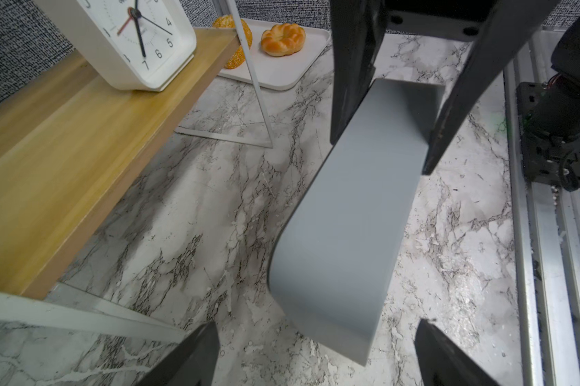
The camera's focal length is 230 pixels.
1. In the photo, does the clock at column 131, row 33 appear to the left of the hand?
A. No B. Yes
B
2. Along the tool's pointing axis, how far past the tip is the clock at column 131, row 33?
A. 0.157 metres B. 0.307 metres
A
